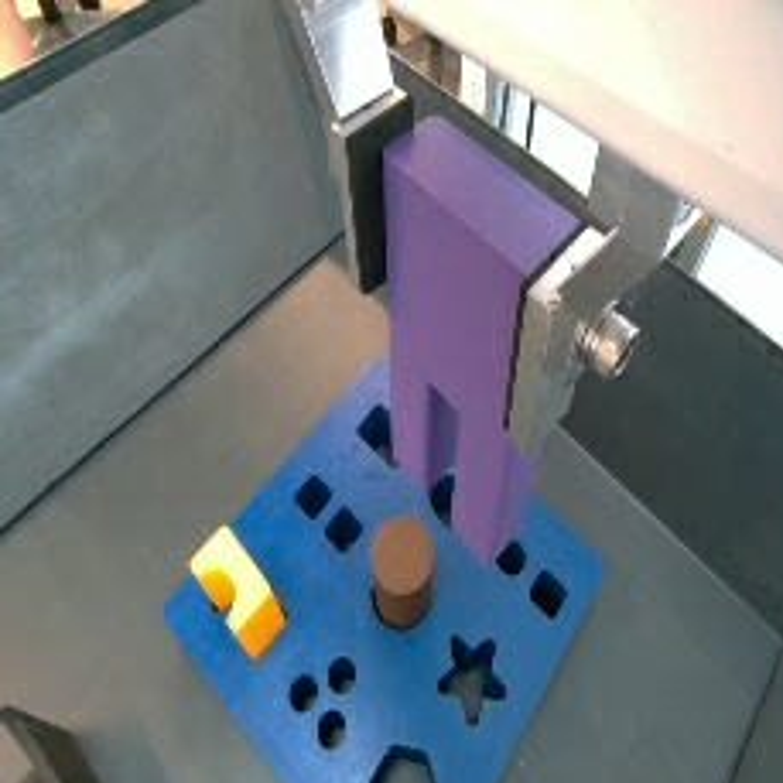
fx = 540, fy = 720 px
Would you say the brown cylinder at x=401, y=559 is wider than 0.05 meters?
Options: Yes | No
No
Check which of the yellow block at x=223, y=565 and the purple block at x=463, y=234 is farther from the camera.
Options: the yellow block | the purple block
the yellow block
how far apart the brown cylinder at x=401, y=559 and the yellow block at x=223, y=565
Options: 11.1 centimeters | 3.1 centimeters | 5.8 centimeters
11.1 centimeters
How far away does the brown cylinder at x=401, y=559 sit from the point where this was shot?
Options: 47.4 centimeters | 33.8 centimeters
33.8 centimeters
